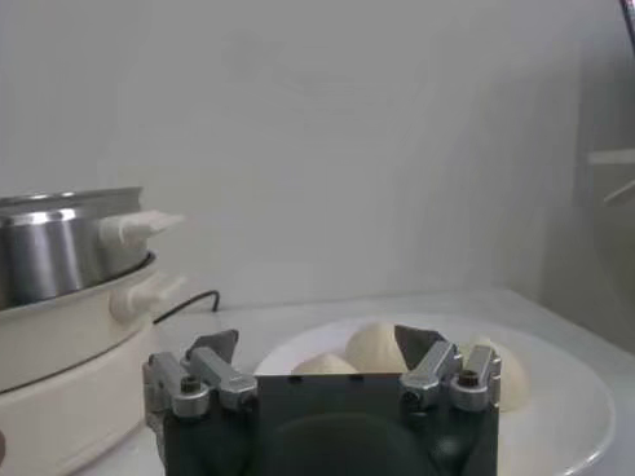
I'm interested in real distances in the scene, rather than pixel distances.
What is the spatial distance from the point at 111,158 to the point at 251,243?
258mm

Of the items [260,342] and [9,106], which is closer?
[260,342]

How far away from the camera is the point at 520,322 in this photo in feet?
1.90

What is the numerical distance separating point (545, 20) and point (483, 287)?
439 millimetres

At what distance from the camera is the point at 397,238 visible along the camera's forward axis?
719mm

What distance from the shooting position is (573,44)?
0.69 metres

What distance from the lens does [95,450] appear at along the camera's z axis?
13.15 inches

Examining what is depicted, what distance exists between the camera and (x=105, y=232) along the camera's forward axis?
1.081ft

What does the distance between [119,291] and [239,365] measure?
20.8 cm

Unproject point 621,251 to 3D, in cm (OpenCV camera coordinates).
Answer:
(52.8, 2.4, 74.7)

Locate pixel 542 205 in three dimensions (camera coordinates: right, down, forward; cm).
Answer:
(37.9, -5.5, 72.6)

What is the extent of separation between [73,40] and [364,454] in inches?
28.66

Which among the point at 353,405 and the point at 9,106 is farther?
the point at 9,106

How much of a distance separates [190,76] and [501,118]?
0.50 metres

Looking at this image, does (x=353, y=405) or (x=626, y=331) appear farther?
(x=626, y=331)

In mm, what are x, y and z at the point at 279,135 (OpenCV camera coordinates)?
(-60, -162, 677)

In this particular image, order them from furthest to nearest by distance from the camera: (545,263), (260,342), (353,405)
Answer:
(545,263)
(260,342)
(353,405)

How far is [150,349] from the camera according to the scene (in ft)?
1.33

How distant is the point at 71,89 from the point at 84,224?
0.43 metres

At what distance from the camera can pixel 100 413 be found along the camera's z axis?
0.33m

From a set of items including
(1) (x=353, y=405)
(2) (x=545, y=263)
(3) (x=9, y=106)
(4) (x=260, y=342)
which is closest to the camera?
(1) (x=353, y=405)

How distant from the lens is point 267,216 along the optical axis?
2.288 feet

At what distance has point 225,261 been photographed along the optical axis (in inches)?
27.80
